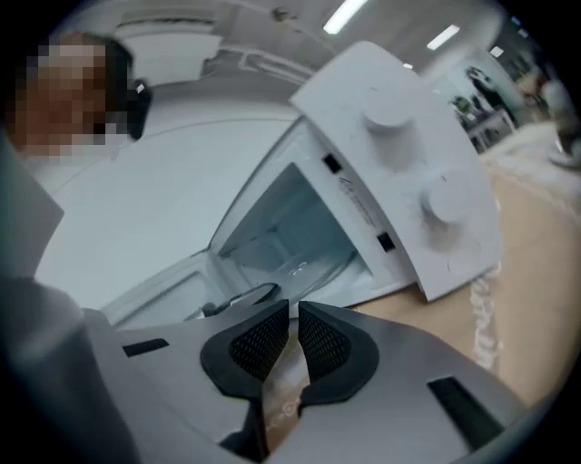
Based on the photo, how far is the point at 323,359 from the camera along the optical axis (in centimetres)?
6.9

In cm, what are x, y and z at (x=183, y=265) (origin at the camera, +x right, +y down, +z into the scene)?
(-23.5, 7.0, 24.8)

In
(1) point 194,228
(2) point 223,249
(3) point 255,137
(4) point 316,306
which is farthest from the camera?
(3) point 255,137

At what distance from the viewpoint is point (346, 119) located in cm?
8.2

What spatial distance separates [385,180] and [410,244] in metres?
0.054

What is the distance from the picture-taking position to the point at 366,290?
0.157 meters

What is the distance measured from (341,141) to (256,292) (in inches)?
8.22

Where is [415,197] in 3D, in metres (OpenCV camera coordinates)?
(0.087, -0.026, 0.077)

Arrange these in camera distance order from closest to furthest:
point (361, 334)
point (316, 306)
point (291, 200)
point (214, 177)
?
point (361, 334)
point (316, 306)
point (291, 200)
point (214, 177)

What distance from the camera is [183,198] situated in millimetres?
604

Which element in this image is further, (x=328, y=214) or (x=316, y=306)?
(x=328, y=214)

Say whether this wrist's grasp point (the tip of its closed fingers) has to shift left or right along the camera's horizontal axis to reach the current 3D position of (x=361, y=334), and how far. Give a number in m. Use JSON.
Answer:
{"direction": "right", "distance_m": 0.042}

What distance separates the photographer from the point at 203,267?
10.85 inches

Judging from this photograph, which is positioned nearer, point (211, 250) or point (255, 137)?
point (211, 250)

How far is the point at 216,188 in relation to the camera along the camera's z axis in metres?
0.703

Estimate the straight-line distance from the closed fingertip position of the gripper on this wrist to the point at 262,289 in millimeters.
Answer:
102

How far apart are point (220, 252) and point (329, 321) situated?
0.299 m

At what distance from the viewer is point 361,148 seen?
85 millimetres

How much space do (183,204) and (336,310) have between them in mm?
809

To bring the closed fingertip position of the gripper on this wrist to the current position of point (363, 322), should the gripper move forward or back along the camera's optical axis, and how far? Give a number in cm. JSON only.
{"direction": "back", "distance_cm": 4.0}

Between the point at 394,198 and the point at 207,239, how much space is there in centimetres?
70.3

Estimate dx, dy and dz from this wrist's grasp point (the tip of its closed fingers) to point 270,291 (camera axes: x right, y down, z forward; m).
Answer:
(-0.026, 0.034, 0.089)

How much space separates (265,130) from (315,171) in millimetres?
1386

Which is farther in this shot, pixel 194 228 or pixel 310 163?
pixel 194 228

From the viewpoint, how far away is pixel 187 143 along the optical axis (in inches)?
28.27

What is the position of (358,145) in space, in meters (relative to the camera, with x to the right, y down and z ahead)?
(0.049, -0.066, 0.086)

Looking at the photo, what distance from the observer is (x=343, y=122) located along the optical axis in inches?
3.31
